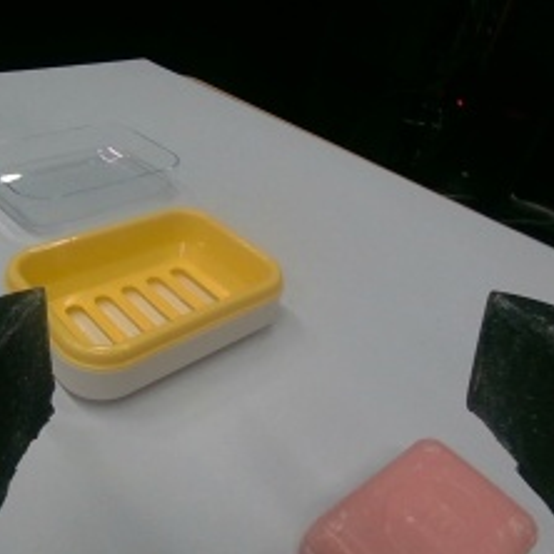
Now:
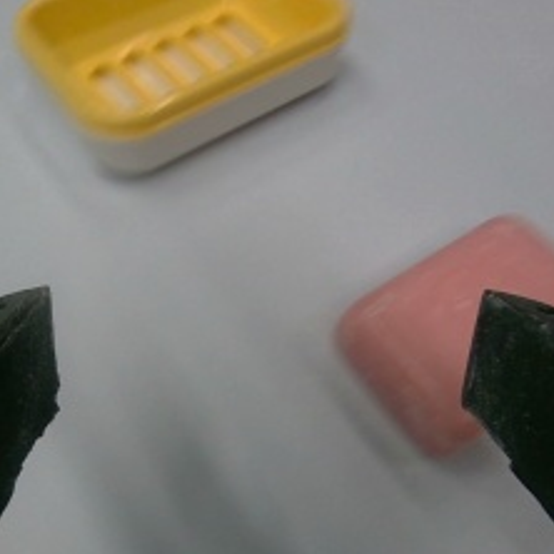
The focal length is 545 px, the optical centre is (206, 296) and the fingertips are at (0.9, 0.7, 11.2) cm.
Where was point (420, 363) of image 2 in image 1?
out of view
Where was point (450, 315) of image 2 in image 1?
[402, 529]
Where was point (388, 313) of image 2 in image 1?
[349, 527]
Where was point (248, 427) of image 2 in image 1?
out of view
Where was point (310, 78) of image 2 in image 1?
[252, 323]
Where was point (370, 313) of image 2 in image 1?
[334, 527]
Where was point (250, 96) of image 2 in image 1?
[209, 337]
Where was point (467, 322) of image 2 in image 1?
[418, 535]
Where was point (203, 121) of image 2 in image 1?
[170, 357]
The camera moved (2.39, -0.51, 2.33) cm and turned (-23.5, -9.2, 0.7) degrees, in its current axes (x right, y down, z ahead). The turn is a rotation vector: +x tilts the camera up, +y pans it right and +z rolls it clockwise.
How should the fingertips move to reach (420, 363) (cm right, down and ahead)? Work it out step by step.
In image 1: out of view, so can't triangulate
Depth by eye ≈ 15.8 cm
Right of the camera = (x - centre x) · depth / focal length = (420 - 206) · 15.8 / 545 = 6.2 cm
Down from the camera = (y - centre y) · depth / focal length = (363 - 296) · 15.8 / 545 = 1.9 cm
From the fingertips = (right, down, depth) - fingertips = (6.2, 1.9, 15.8) - (0.9, 0.7, 11.2) = (5.3, 1.2, 4.6) cm
Would closing now pinch that exact spot? no
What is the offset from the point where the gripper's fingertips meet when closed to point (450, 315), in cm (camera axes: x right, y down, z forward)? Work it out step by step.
In image 1: (402, 529)
Lens distortion: small
Corrected for the turn = (402, 529) rotated by (23.5, 9.2, -0.7) degrees = (488, 297)
Disparity in x = 488 - 450 = 38 px
Pixels from centre = 488 - 206 = 282 px
Depth = (focal length · move right - pixels from centre · move ahead) / disparity = (545 · 2.39 - 282 · 2.33) / 38 = (1302.55 - 657.06) / 38 = 645.49 / 38 = 17.0 cm
Right of the camera = (x - centre x) · depth / focal length = (450 - 206) · 17.0 / 545 = 7.6 cm
Down from the camera = (y - centre y) · depth / focal length = (315 - 296) · 17.0 / 545 = 0.6 cm
From the fingertips = (right, down, depth) - fingertips = (7.6, 0.6, 17.0) - (0.9, 0.7, 11.2) = (6.7, -0.1, 5.8) cm
Would closing now pinch that exact spot? no
